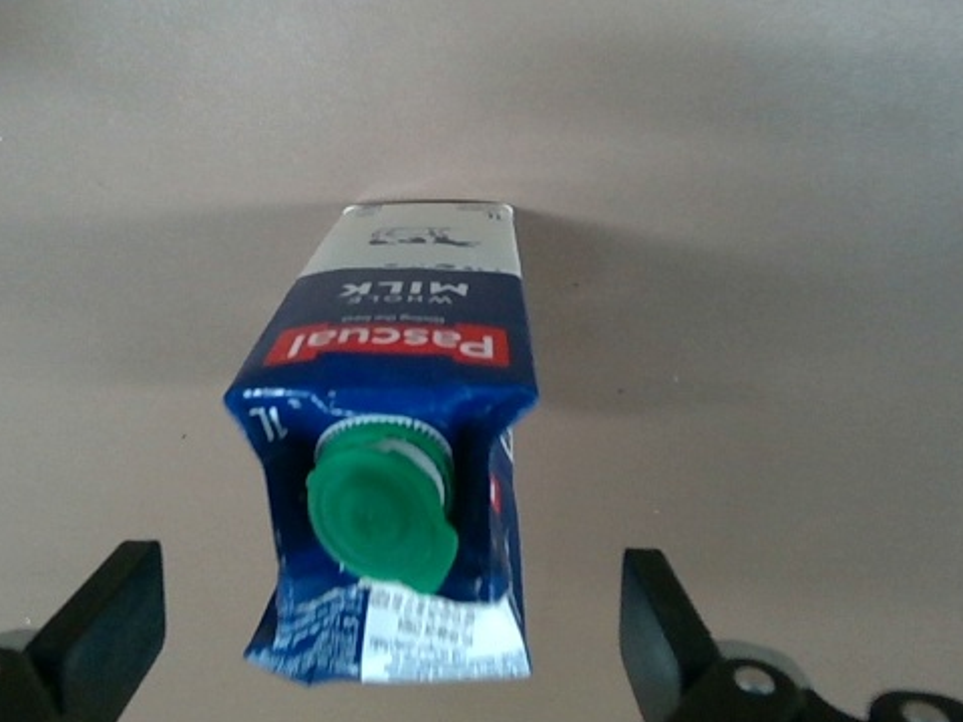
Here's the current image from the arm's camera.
Is the green cap positioned less than 1 centimeter from the arm's fingertips?
1) No
2) Yes
Answer: 1
